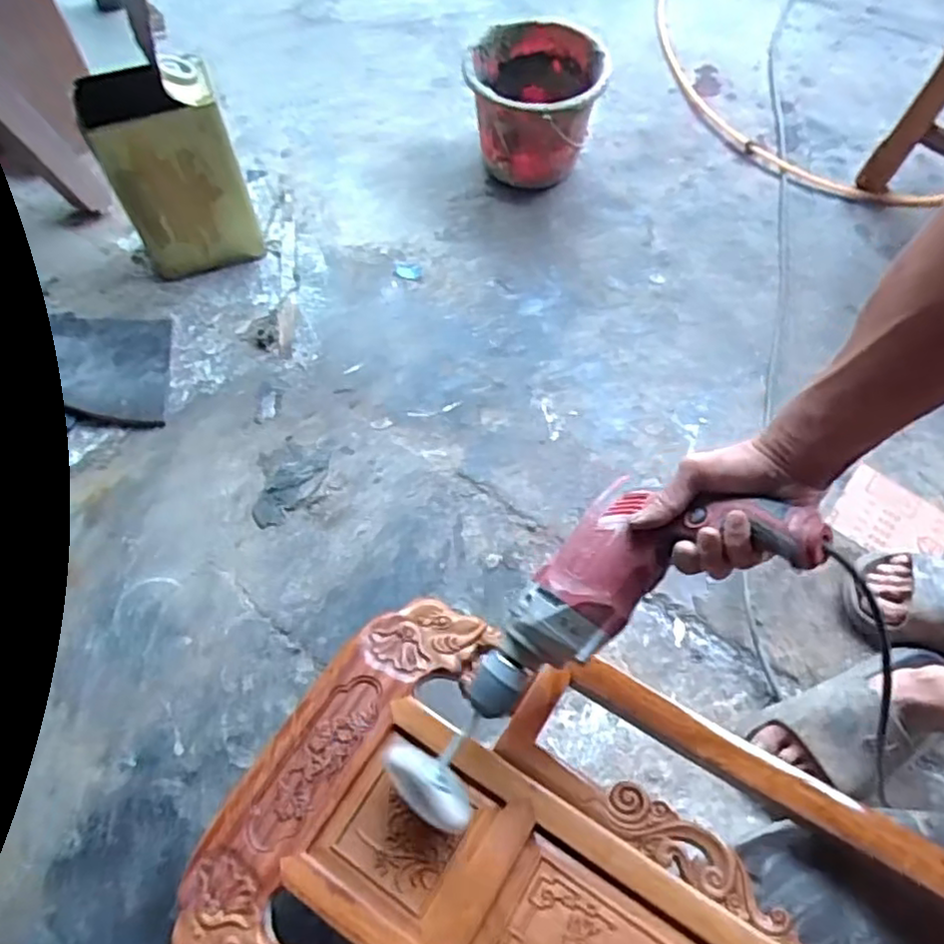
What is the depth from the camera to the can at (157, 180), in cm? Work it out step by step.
Edge pixels: (131, 67), (203, 273)
Real size across the view ≈ 30.9 cm
Apparent size = √((203 − 131)² + (273 − 67)²) = 218 px
Focal length ≈ 680 px
Distance from the camera = focal length × real size / apparent size = 680 × 30.9 / 218 = 96.4 cm
